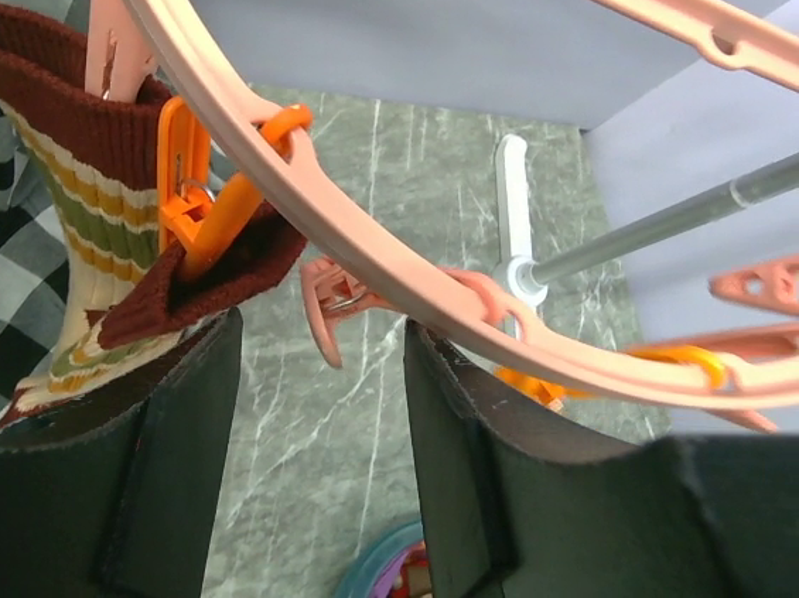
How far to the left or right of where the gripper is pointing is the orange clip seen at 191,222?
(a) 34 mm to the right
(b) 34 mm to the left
(b)
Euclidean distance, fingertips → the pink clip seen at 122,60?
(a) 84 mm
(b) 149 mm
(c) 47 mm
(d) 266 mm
(a)
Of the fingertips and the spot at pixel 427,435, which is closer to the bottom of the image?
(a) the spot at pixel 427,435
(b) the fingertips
(a)
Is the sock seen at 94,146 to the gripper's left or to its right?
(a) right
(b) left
(b)
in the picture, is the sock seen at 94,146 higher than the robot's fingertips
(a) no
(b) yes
(b)
